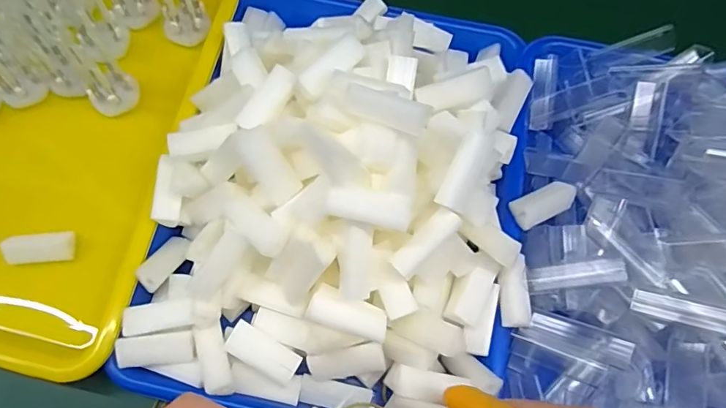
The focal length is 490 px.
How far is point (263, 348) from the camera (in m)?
0.29
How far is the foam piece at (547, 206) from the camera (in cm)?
33.4
